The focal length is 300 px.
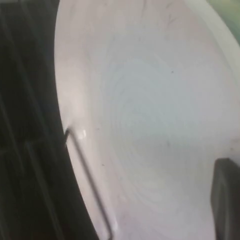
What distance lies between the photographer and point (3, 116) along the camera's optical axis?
0.33m

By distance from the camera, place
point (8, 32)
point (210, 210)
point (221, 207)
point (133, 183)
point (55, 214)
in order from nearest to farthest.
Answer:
point (221, 207) → point (210, 210) → point (133, 183) → point (55, 214) → point (8, 32)

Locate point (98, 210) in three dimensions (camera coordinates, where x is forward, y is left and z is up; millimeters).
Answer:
(226, 16, -68)

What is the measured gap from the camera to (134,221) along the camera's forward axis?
20.3 centimetres

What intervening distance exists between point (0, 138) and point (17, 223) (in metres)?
0.09

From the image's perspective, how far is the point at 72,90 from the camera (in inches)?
9.15

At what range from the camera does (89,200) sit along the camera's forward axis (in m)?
0.23

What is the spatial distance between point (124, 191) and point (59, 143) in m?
0.14

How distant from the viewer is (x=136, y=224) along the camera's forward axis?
20.1 centimetres

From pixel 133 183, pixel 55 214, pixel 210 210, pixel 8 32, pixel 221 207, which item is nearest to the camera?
pixel 221 207

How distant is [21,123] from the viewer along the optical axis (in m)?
0.33

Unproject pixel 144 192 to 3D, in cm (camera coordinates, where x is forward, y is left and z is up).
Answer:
(18.8, -1.5, -4.6)

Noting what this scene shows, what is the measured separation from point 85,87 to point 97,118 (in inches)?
0.98

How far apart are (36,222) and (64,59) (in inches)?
6.12

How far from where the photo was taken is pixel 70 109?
23.7cm

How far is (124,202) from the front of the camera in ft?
0.69

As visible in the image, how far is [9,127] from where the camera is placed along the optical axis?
0.33 m

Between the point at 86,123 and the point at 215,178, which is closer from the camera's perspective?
the point at 215,178

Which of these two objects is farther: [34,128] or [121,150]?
[34,128]

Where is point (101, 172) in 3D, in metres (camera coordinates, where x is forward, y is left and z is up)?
(0.227, 0.014, -0.040)

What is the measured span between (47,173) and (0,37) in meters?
0.19

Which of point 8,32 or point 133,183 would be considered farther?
point 8,32

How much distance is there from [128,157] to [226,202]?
0.12 m
